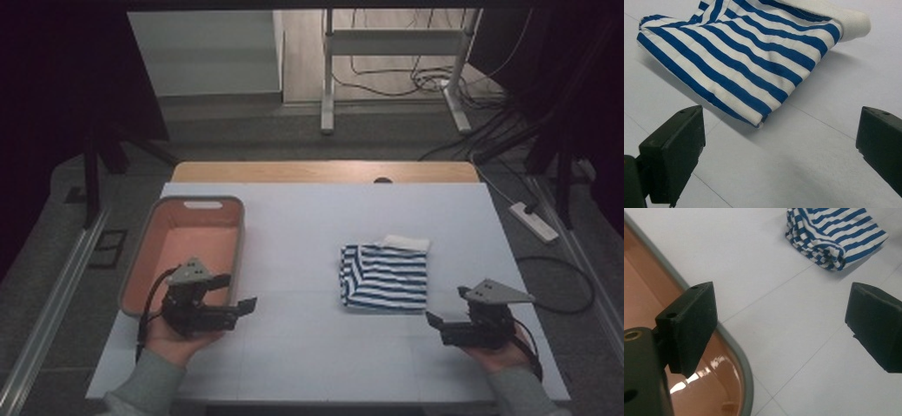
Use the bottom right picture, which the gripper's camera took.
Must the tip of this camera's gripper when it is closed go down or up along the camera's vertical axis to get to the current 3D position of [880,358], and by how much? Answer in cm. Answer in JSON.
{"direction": "down", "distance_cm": 2.6}

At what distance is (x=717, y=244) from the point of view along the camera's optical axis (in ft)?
0.898

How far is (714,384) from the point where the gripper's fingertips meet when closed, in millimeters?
112

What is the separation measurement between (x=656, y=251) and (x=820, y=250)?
221 millimetres

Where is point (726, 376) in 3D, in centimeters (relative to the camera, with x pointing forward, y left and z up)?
(14.9, 2.8, -5.1)

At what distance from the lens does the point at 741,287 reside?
0.785 feet

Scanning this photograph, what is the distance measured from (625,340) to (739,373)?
55 millimetres

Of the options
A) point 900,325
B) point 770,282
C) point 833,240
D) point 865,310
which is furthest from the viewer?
point 833,240

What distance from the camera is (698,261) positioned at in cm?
25.2

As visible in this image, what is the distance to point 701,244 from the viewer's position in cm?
26.9

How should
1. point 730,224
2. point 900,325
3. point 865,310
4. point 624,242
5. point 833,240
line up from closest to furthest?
point 900,325 < point 865,310 < point 624,242 < point 833,240 < point 730,224

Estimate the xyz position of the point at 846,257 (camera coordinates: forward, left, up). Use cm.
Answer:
(25.5, -11.4, 7.6)

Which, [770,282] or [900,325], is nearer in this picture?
[900,325]

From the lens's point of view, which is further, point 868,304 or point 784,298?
point 784,298

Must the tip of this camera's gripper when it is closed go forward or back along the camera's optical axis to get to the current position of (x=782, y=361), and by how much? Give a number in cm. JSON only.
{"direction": "forward", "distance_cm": 9.1}

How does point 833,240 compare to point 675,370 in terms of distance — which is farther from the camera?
point 833,240

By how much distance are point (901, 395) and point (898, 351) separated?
17.3 centimetres

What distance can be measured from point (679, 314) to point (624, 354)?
0.072 feet

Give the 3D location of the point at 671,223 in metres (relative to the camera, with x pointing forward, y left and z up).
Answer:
(0.283, 0.136, 0.133)

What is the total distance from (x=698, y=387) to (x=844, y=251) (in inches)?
9.43

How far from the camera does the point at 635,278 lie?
0.219m

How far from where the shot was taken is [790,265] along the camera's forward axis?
0.274 m

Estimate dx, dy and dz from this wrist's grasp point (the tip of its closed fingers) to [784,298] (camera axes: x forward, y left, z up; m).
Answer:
(0.133, -0.019, 0.013)

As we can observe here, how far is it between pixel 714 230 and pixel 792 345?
0.691 feet

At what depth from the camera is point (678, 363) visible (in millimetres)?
78

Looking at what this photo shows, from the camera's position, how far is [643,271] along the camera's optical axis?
195mm

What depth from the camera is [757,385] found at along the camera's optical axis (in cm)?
18.2
